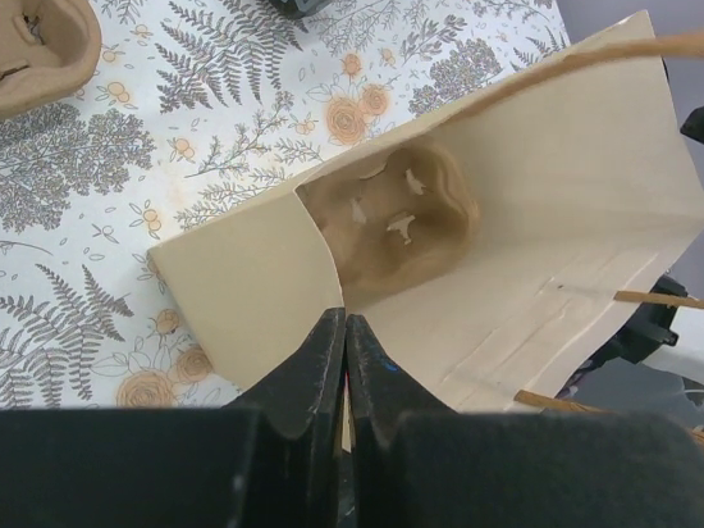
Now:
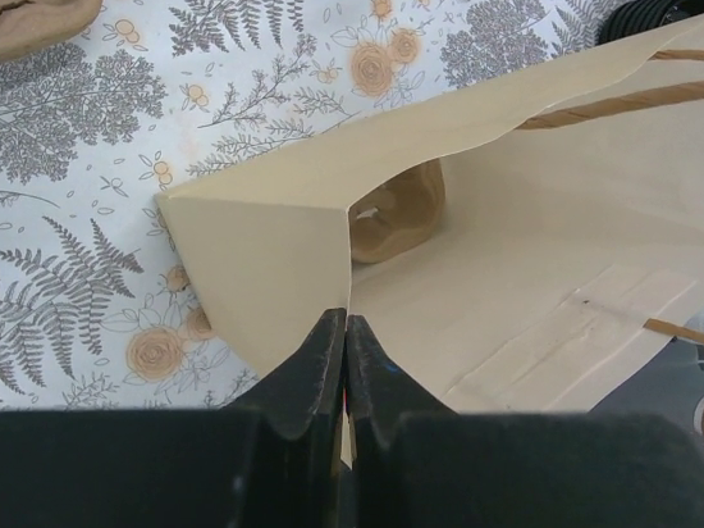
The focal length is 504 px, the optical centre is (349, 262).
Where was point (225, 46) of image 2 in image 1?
[209, 104]
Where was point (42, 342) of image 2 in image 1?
[32, 389]
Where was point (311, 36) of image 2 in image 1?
[288, 93]
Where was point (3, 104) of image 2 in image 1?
[1, 159]
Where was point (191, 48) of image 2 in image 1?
[177, 105]
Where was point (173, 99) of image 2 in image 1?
[161, 151]
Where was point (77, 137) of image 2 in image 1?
[70, 188]
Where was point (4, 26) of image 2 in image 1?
[6, 86]
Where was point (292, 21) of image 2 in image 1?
[270, 80]
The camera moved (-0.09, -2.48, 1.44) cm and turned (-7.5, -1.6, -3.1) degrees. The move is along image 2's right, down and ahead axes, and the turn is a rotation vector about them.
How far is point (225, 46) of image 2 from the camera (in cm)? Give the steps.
Same point in image 1: (209, 104)
Lens distortion: small
Corrected for the turn = (209, 104) rotated by (7.5, 1.6, 3.1) degrees = (228, 22)
Disparity in y = 22 - 46 = -24 px
Pixels from centre = 22 - 262 = -240 px
Depth = (focal length × move down - pixels from centre × move ahead) / disparity = (504 × (-2.48) - (-240) × 1.44) / (-24) = (-1249.92 - (-345.6)) / (-24) = -904.32 / (-24) = 37.7 cm
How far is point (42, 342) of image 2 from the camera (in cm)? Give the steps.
Same point in image 1: (32, 389)
Lens distortion: small
Corrected for the turn = (32, 389) rotated by (7.5, 1.6, 3.1) degrees = (53, 303)
Disparity in y = 303 - 342 = -39 px
Pixels from centre = 303 - 262 = 41 px
Depth = (focal length × move down - pixels from centre × move ahead) / disparity = (504 × (-2.48) - 41 × 1.44) / (-39) = (-1249.92 - 59.04) / (-39) = -1308.96 / (-39) = 33.6 cm
